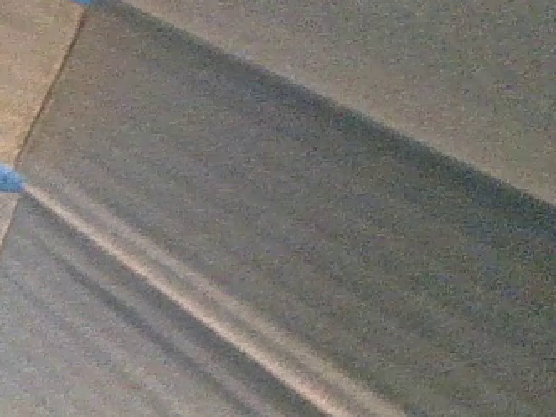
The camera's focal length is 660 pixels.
The depth of the point at (121,409) is 14.7 centimetres.
Seen from the camera, of the point at (213,340) and the point at (555,240) the further one is the point at (213,340).
A string stretched from the point at (555,49) to the point at (546,178) would measure 2.1 centimetres.
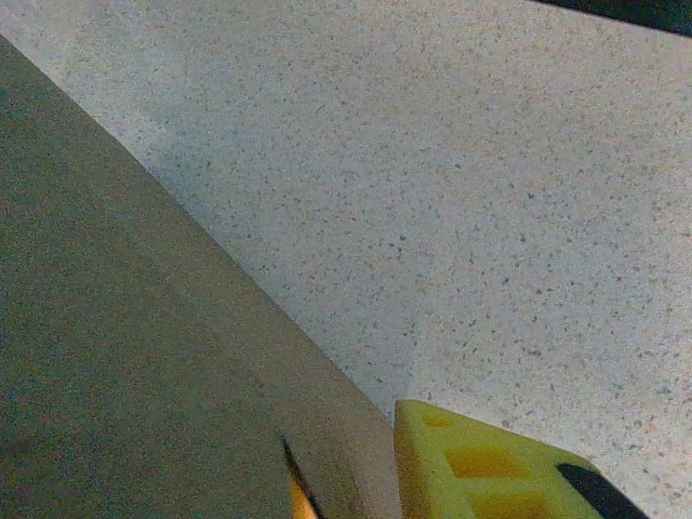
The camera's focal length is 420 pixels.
The depth of the point at (461,332) is 25.7 centimetres.
Seen from the camera, of the point at (495,247) and the point at (265,196) the further one is the point at (265,196).
A string stretched from the point at (461,332) to the point at (495,247) would measure 6.2 centimetres.
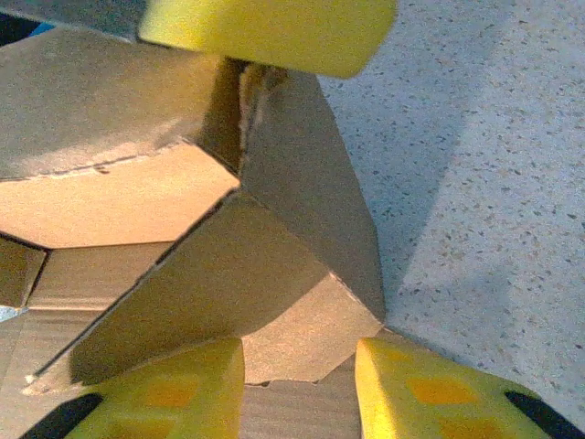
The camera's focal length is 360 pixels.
The depth of the point at (544,172) is 18.7 centimetres.
Seen from the camera, of the point at (451,28) and the point at (459,385) the further one is the point at (451,28).
A string stretched from the point at (563,80) to the point at (429,165) would measure 8.8 centimetres.
